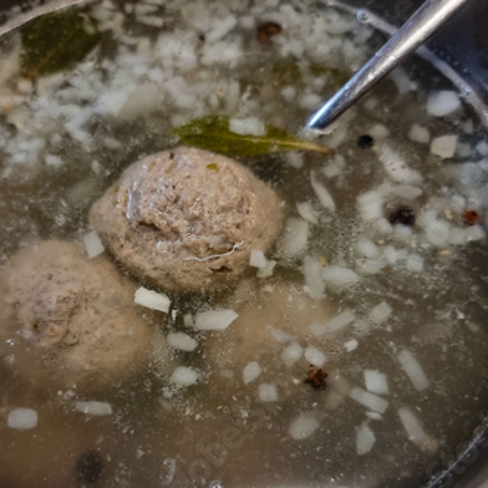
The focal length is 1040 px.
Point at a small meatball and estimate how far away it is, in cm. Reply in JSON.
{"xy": [187, 218], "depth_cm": 29.3}
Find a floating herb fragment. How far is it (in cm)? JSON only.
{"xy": [236, 142], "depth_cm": 32.4}
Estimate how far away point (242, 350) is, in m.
0.300
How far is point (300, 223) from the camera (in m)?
0.316
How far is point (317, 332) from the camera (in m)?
0.302
